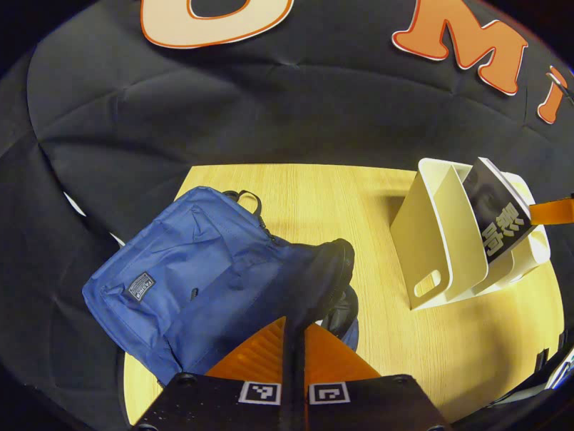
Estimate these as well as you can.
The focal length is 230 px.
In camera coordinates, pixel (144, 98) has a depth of 13.7 inches.
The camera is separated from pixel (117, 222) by 22.6 inches.
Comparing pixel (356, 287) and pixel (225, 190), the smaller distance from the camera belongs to pixel (356, 287).
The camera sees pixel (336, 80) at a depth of 14.0 inches.
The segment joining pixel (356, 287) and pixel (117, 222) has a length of 27.7 inches.
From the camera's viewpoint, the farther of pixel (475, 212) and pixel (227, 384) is pixel (475, 212).
